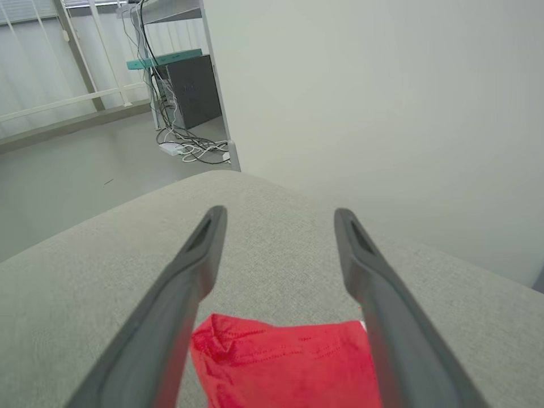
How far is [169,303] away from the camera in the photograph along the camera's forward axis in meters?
0.07

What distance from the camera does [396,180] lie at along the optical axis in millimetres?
586

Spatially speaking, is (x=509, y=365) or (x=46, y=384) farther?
(x=46, y=384)

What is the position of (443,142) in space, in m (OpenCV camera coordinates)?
(0.309, -0.111, 0.477)

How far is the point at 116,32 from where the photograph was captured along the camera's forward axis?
2462 millimetres

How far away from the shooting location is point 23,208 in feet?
4.89

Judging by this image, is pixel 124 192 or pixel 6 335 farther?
pixel 124 192

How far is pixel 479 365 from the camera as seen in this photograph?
0.19 meters

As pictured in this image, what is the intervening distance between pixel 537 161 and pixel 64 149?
9.113 ft

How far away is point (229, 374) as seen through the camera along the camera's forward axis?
196 mm

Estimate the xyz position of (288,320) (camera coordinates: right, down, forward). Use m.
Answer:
(0.014, 0.102, 0.240)

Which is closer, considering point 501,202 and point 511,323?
point 511,323

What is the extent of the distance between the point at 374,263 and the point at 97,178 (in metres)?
1.89

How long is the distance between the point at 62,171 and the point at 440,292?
222.6 centimetres

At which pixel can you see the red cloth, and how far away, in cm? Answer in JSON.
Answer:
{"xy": [285, 357], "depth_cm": 20.3}

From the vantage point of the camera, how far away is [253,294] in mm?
271

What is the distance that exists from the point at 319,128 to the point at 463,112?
12.90 inches

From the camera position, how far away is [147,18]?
1.43 m
